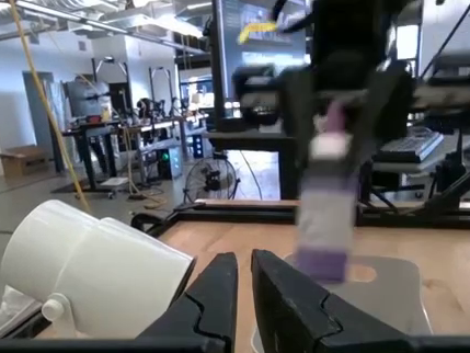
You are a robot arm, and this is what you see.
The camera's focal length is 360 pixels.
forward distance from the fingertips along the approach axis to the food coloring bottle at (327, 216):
10.4 centimeters
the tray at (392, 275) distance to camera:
38.0 centimeters
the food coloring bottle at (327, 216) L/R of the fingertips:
right
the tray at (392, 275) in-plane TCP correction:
right 18.8 centimeters; down 15.3 centimeters
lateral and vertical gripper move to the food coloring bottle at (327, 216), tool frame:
right 6.3 centimeters; down 2.9 centimeters
